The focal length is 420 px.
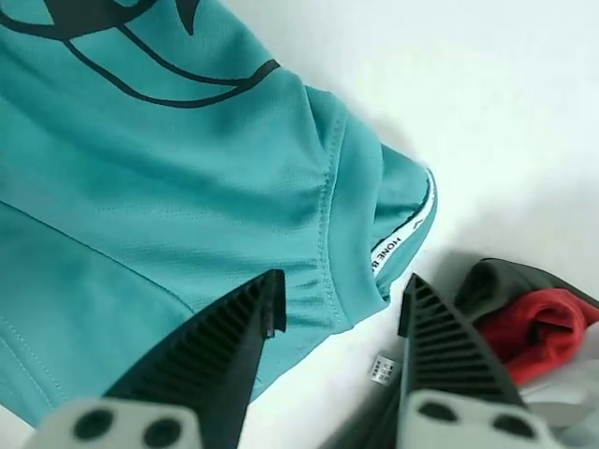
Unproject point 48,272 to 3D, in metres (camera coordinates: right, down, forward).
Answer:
(-0.111, 0.020, 0.181)

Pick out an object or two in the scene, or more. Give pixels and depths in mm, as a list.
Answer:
- white strip label (398, 245): 192 mm
- dark line drawing (141, 56): 166 mm
- small white tag (381, 368): 209 mm

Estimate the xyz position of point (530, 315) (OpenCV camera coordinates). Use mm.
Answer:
(90, 37, 172)

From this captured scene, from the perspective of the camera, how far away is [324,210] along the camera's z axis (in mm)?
181

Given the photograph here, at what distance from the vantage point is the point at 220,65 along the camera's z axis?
16.9 centimetres

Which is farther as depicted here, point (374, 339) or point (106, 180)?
point (374, 339)

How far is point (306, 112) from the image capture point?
17.1 cm

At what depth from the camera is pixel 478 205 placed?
0.202 meters

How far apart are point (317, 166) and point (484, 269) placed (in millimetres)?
88

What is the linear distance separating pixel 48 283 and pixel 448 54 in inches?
7.86

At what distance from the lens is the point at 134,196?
0.576 feet

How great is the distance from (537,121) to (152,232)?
181mm

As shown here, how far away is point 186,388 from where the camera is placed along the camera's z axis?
0.086 metres

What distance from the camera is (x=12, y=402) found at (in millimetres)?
190

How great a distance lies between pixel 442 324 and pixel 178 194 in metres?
0.120

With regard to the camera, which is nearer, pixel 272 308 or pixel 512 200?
pixel 272 308

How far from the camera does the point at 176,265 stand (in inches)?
7.05

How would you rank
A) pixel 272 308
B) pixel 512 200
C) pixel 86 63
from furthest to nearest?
pixel 512 200 → pixel 86 63 → pixel 272 308
